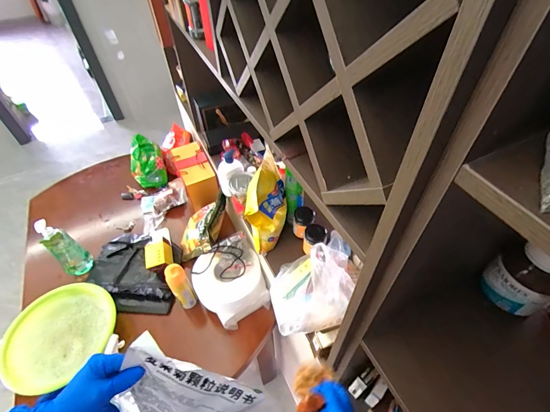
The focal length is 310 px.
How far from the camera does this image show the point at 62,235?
1083 millimetres

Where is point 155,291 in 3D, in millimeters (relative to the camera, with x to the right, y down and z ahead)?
(-437, 316, 1127)

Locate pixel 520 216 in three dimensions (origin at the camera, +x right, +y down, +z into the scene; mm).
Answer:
(166, 7, 207)

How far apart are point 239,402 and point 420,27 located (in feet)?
1.44

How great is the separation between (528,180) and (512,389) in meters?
0.46

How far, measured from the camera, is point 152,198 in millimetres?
1440

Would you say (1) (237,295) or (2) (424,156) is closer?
(2) (424,156)

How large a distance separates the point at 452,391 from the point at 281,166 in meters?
0.74

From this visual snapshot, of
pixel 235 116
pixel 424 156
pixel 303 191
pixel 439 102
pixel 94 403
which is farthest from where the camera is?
pixel 235 116

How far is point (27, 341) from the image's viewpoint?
1000 mm

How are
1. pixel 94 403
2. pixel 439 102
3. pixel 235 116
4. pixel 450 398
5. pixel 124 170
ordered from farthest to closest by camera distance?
pixel 124 170
pixel 235 116
pixel 450 398
pixel 94 403
pixel 439 102

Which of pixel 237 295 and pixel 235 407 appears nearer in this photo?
pixel 235 407

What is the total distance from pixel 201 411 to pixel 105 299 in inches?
33.37

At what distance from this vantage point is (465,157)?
22.9 centimetres

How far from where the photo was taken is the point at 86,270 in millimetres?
1212

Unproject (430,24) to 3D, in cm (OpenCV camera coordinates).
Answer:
(9.9, -11.6, 19.6)

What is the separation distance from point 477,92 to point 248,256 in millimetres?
894

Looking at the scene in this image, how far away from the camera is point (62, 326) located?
3.376 feet

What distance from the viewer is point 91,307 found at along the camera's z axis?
106.8cm

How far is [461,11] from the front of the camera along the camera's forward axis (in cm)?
17.5

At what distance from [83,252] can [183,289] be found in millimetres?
471

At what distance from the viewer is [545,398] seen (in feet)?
1.55

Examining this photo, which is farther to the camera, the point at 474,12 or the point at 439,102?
the point at 439,102
